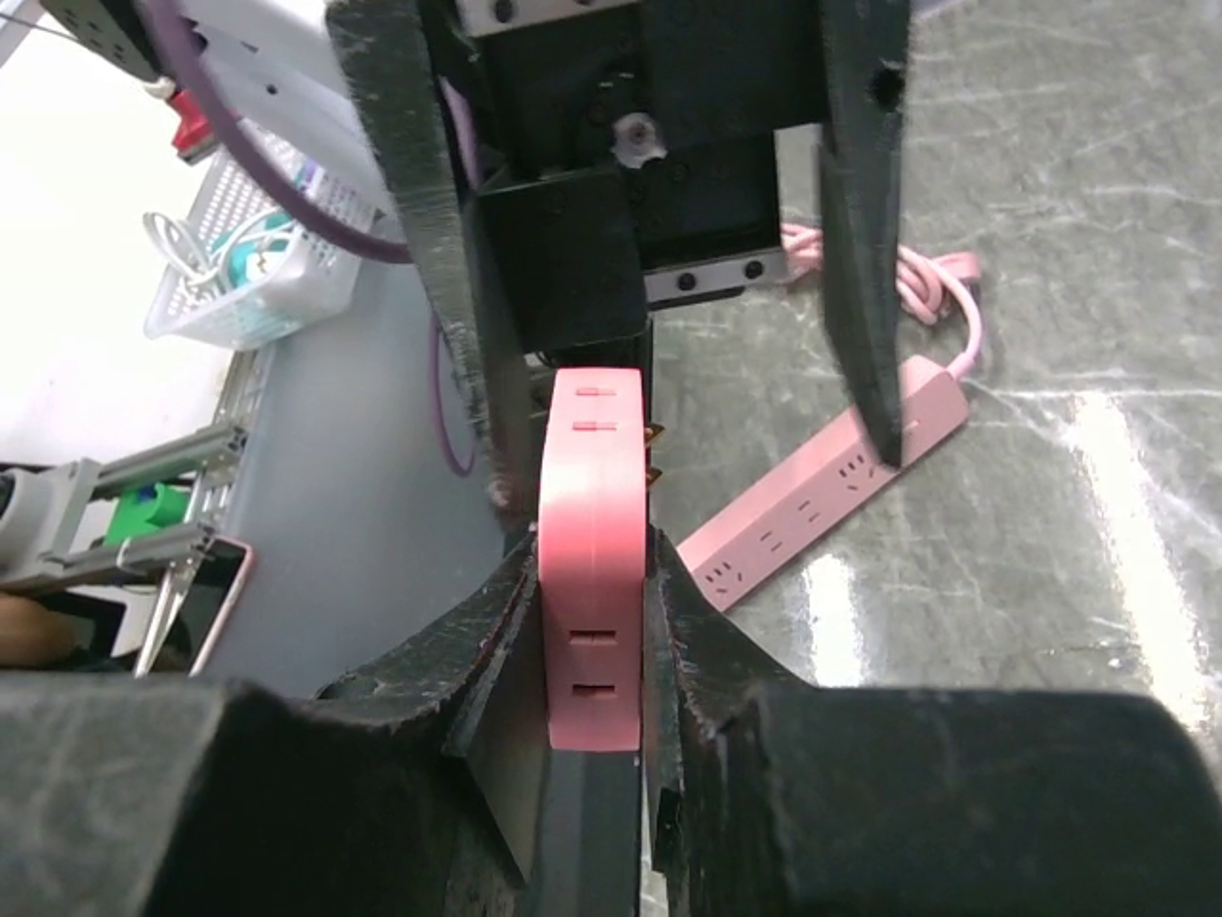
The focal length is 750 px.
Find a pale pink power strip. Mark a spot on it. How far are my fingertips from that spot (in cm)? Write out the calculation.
Where the fingertips would meet: pixel (597, 548), depth ≈ 14.9 cm
Pale pink power strip: pixel (592, 486), depth ≈ 11.6 cm
Ahead = object depth - fingertip depth = 11.6 - 14.9 = -3.3 cm
Right of the fingertips ≈ 0.0 cm
Down from the fingertips ≈ -1.4 cm
Distance = sqrt(ahead^2 + right^2 + down^2) = sqrt((-3.3)^2 + 0.0^2 + (-1.4)^2) = 3.6 cm
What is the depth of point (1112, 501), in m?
0.387
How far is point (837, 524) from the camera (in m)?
0.456
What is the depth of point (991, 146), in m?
0.516
